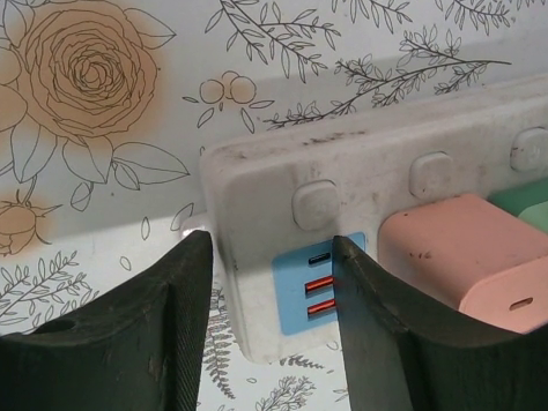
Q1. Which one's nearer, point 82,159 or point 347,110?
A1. Point 82,159

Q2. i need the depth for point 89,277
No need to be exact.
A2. 6 inches

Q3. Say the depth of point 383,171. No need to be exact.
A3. 6 inches

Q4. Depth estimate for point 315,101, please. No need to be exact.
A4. 6 inches

